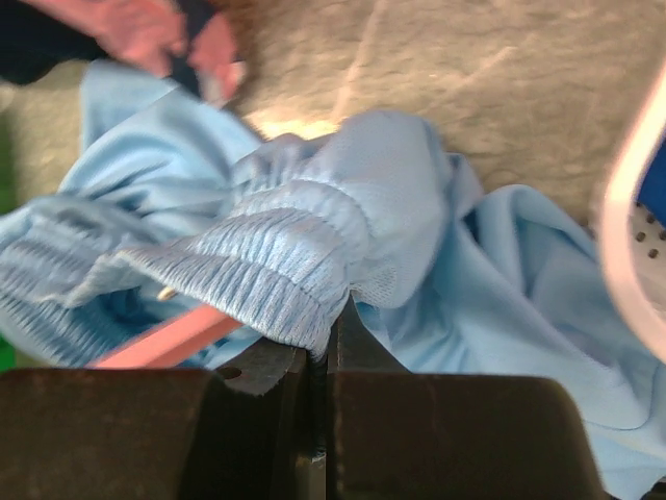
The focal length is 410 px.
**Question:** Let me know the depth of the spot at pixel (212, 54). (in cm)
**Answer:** Maybe 23.7 centimeters.

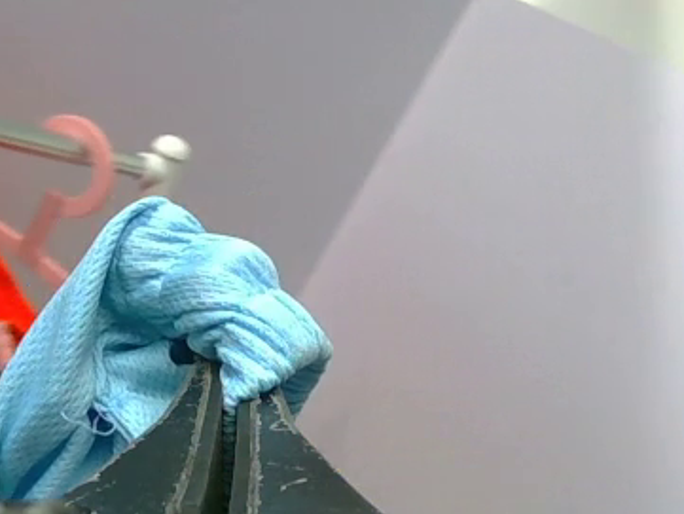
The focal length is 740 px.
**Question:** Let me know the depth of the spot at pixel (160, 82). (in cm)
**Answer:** Maybe 79.9 centimeters.

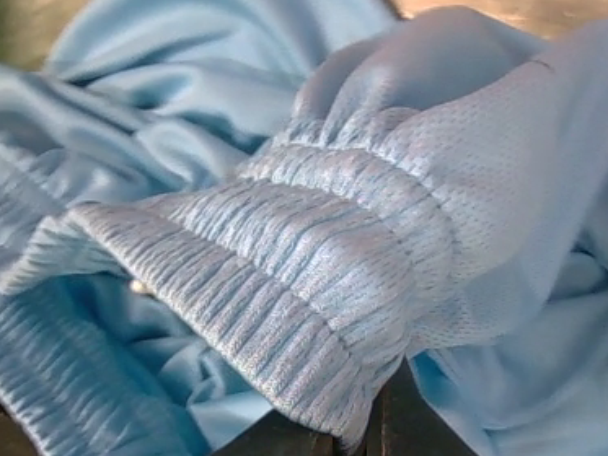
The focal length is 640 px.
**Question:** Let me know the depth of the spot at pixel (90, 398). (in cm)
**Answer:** Maybe 23.1 centimeters.

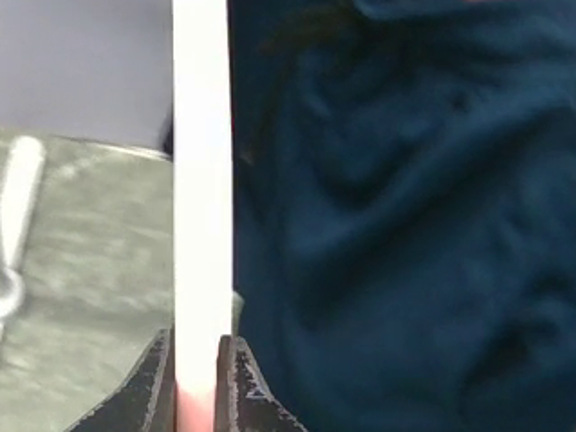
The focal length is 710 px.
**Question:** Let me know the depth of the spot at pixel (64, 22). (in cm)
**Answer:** Maybe 66.0 centimeters.

